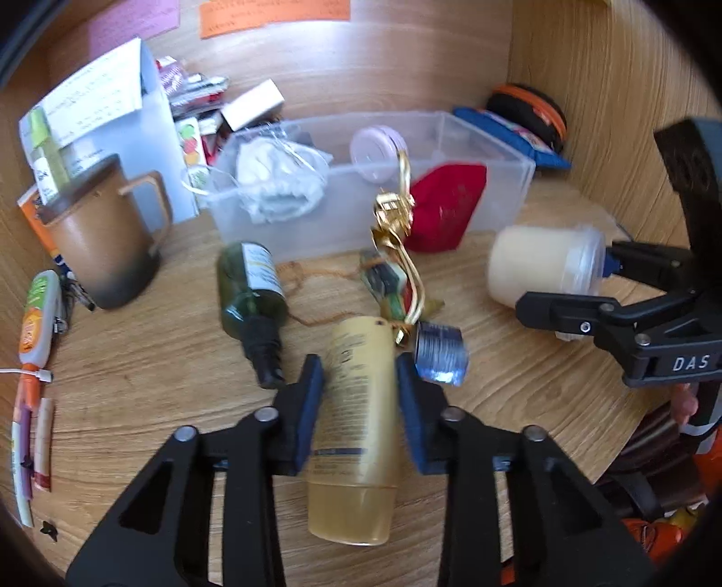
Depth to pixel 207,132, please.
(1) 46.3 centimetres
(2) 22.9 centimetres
2
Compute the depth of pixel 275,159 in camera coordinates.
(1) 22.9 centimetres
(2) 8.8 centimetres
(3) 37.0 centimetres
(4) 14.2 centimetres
1
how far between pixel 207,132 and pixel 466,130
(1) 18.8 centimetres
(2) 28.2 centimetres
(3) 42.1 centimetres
2
